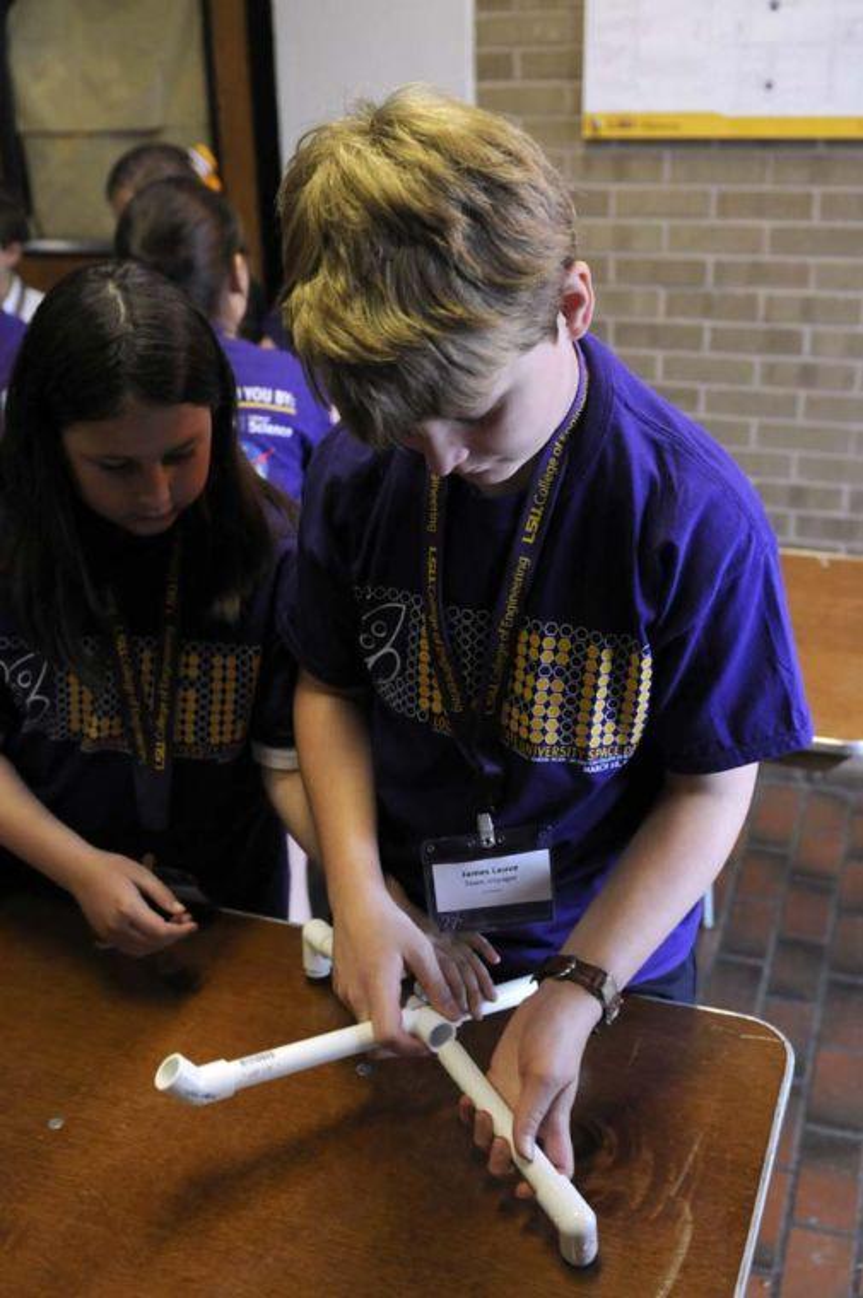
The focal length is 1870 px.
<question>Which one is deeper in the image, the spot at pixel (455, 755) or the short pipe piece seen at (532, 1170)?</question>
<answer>the spot at pixel (455, 755)</answer>
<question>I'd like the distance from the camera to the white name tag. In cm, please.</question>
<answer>142 cm</answer>
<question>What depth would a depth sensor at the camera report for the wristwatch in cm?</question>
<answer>134 cm</answer>
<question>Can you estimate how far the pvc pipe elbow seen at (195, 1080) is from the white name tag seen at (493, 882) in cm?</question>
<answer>29 cm</answer>
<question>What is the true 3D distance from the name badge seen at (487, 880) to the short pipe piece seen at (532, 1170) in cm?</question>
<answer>24 cm</answer>
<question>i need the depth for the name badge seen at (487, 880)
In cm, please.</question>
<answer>142 cm</answer>
